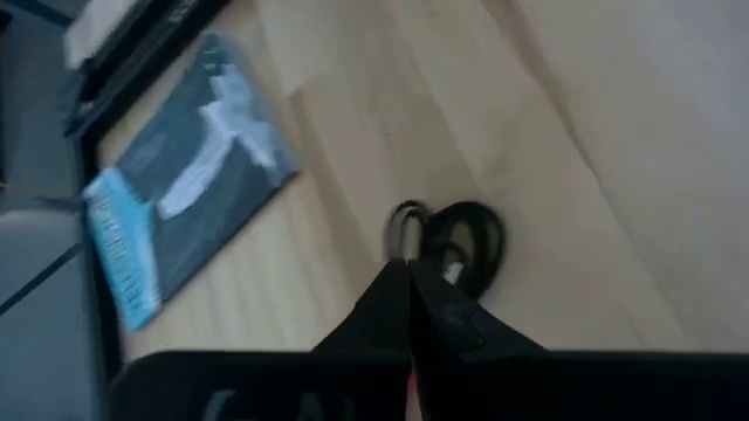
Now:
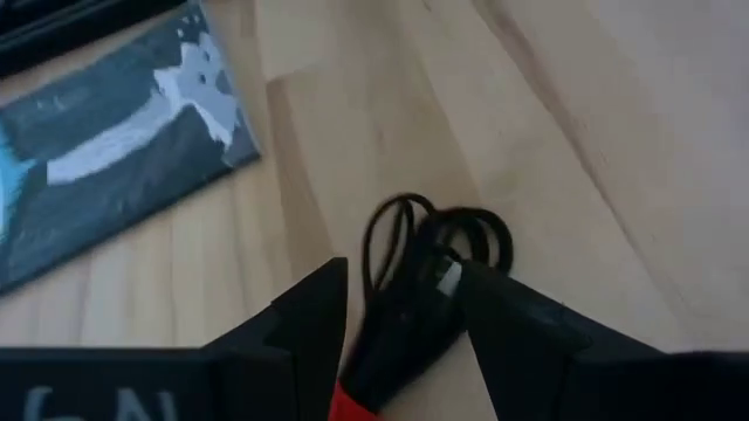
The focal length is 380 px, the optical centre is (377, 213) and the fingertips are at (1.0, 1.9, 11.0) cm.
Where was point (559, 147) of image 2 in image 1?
[546, 119]
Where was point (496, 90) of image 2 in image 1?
[484, 66]
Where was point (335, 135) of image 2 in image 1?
[350, 140]
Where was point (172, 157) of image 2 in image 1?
[236, 185]
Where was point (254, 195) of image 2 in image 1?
[302, 206]
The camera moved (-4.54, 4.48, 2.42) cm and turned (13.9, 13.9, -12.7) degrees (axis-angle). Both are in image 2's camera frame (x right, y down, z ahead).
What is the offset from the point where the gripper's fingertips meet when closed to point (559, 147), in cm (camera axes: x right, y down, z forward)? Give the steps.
In image 1: (546, 119)
Lens distortion: small
Without the rotation = (546, 119) rotated by (-13.9, -13.9, 12.7) degrees = (448, 242)
Shift in x = 448 - 559 = -111 px
Pixels from centre = 448 - 377 = 71 px
Depth = (focal length * move right - pixels from centre * move ahead) / shift = (380 * (-4.54) - 71 * 2.42) / (-111) = (-1725.2 - 171.82) / (-111) = -1897.02 / (-111) = 17.1 cm
Right of the camera = (x - centre x) * depth / focal length = (559 - 377) * 17.1 / 380 = 8.2 cm
Down from the camera = (y - centre y) * depth / focal length = (147 - 213) * 17.1 / 380 = -3.0 cm
From the fingertips = (right, down, depth) - fingertips = (8.2, -3.0, 17.1) - (1.0, 1.9, 11.0) = (7.2, -4.9, 6.1) cm
Between the fingers? no
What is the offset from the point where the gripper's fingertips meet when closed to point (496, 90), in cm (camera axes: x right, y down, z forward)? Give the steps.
In image 1: (484, 66)
Lens distortion: small
Without the rotation = (484, 66) rotated by (-13.9, -13.9, 12.7) degrees = (403, 183)
Shift in x = 403 - 496 = -93 px
Pixels from centre = 403 - 377 = 26 px
Depth = (focal length * move right - pixels from centre * move ahead) / shift = (380 * (-4.54) - 26 * 2.42) / (-93) = (-1725.2 - 62.92) / (-93) = -1788.12 / (-93) = 19.2 cm
Right of the camera = (x - centre x) * depth / focal length = (496 - 377) * 19.2 / 380 = 6.0 cm
Down from the camera = (y - centre y) * depth / focal length = (90 - 213) * 19.2 / 380 = -6.2 cm
From the fingertips = (right, down, depth) - fingertips = (6.0, -6.2, 19.2) - (1.0, 1.9, 11.0) = (5.0, -8.1, 8.2) cm
Between the fingers? no
